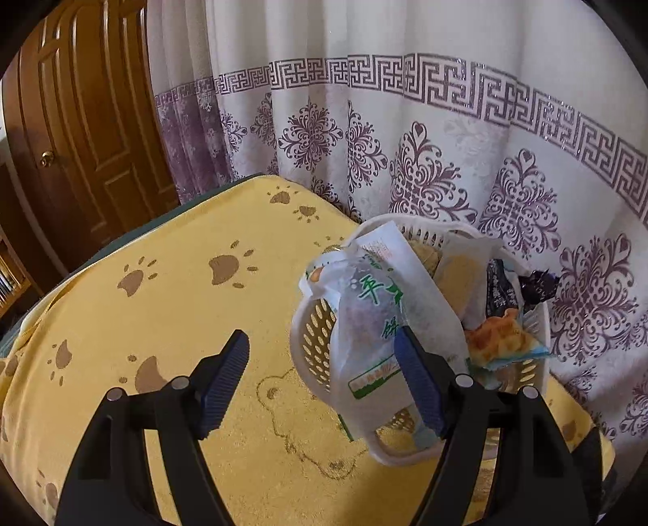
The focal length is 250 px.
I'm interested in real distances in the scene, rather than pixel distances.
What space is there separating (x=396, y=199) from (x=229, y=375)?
0.826ft

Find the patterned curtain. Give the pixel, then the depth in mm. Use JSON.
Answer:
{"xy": [405, 134], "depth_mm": 216}

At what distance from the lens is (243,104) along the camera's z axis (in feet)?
1.437

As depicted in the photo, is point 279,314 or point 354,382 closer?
point 354,382

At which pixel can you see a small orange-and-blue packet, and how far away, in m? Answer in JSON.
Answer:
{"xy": [502, 340], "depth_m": 0.105}

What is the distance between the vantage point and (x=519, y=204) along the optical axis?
0.211 metres

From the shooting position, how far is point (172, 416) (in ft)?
0.177

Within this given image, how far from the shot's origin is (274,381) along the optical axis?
17.8 cm

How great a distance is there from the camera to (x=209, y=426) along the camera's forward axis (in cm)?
6.2

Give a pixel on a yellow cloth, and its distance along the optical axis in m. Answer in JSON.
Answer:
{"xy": [162, 291], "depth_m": 0.237}

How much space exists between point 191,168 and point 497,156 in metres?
0.858

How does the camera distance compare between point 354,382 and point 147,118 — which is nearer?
point 354,382

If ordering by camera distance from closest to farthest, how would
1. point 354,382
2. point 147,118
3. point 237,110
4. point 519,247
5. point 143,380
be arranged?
point 354,382
point 143,380
point 519,247
point 237,110
point 147,118

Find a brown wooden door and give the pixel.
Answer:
(81, 101)

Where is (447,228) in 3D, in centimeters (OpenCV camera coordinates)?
(10.6, -3.3, 19.0)

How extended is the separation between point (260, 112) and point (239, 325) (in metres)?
0.487

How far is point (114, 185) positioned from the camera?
799 mm

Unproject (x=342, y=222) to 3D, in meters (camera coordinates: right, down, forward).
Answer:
(0.025, -0.056, 0.309)

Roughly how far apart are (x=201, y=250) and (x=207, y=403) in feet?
0.822

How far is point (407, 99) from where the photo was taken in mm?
189

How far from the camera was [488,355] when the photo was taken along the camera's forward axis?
105 millimetres

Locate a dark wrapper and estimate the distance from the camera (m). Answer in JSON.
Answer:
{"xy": [535, 283], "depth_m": 0.127}
